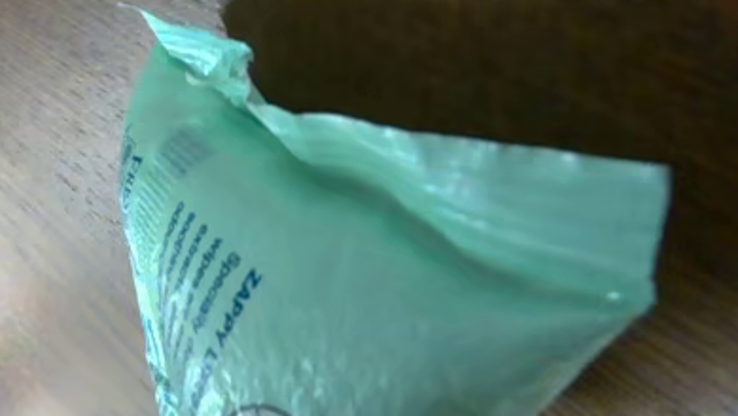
Q1. depth from camera for the surface at (x=284, y=299)
I need it in cm.
A1. 7.0 centimetres.

Q2. Estimate the distance from the camera to the surface at (x=298, y=197). I need it in cm.
A2. 7.6 centimetres.

Q3. Estimate how far from the lens the surface at (x=521, y=199) is. I need it in cm.
A3. 7.0 centimetres.

